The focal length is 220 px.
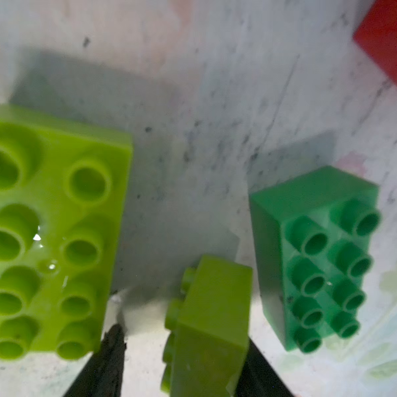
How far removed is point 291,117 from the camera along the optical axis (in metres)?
0.08

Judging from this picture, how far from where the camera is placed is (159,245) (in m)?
0.08

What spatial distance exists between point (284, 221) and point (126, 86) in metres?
0.06

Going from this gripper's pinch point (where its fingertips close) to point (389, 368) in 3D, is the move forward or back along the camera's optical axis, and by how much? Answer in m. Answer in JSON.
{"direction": "forward", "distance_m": 0.085}

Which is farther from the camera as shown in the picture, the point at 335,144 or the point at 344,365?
the point at 344,365

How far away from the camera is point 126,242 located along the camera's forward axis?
0.08 metres

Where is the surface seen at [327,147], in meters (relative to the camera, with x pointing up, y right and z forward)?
(0.017, 0.044, 0.085)

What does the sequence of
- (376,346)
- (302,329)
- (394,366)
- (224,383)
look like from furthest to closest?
(394,366) > (376,346) > (302,329) > (224,383)

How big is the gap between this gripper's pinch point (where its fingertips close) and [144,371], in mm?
36

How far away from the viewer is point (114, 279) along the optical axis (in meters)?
0.08

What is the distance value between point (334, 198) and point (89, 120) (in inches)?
2.92

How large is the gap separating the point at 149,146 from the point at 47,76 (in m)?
0.03

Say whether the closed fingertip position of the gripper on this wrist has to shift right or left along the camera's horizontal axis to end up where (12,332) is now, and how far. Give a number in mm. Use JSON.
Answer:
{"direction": "left", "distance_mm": 38}

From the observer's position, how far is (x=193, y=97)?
6.5cm

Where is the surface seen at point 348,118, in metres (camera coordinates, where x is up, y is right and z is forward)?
(0.025, 0.050, 0.083)

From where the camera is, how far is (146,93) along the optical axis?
2.41 inches

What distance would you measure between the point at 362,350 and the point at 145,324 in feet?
0.48

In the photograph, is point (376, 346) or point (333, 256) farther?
point (376, 346)

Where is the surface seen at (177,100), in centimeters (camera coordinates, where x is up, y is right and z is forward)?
(2.6, -0.6, 6.4)

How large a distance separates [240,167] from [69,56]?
0.189 ft

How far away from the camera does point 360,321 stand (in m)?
0.14

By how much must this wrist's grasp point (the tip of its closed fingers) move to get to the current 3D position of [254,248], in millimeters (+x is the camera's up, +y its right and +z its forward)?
(34, 34, 1)

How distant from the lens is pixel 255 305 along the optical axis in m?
0.11

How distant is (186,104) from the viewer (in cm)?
6.5

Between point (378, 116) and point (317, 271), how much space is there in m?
0.05

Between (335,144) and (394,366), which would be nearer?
(335,144)

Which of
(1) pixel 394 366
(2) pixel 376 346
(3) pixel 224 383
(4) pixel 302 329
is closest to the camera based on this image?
(3) pixel 224 383
